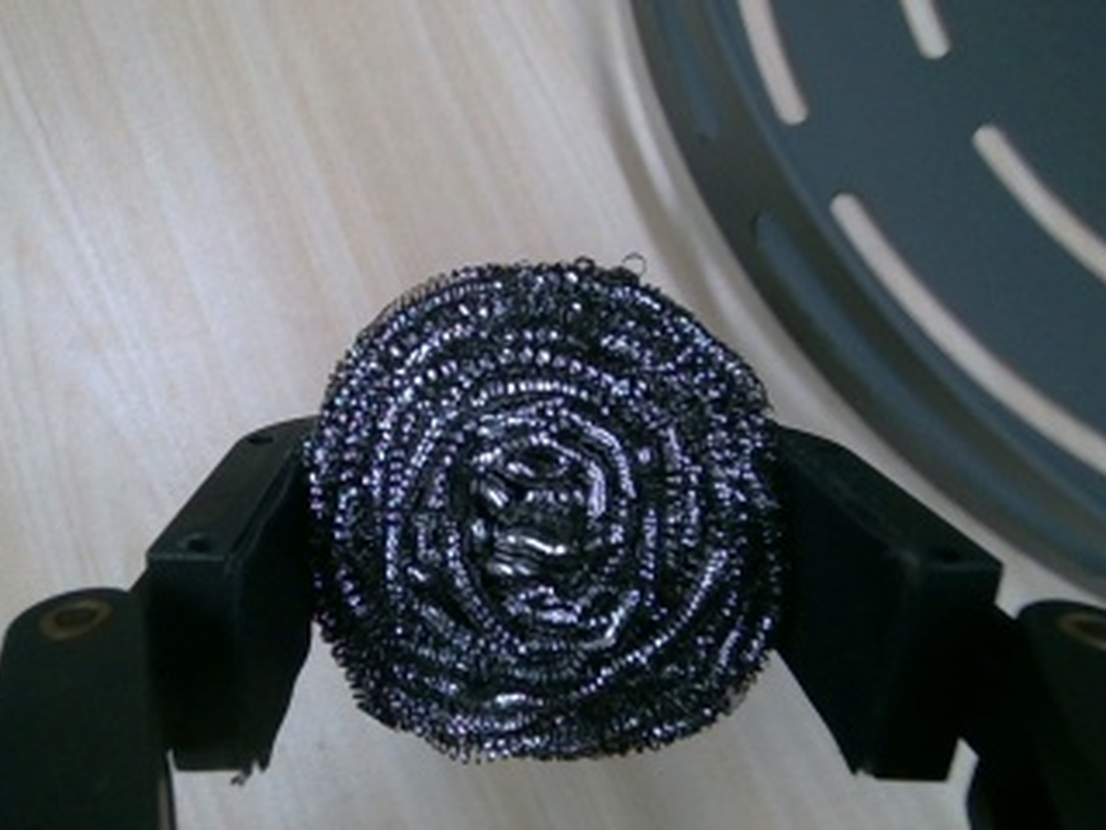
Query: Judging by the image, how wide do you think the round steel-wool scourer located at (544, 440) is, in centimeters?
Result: 4.5 cm
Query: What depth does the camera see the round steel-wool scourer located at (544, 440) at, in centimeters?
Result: 7.1 cm
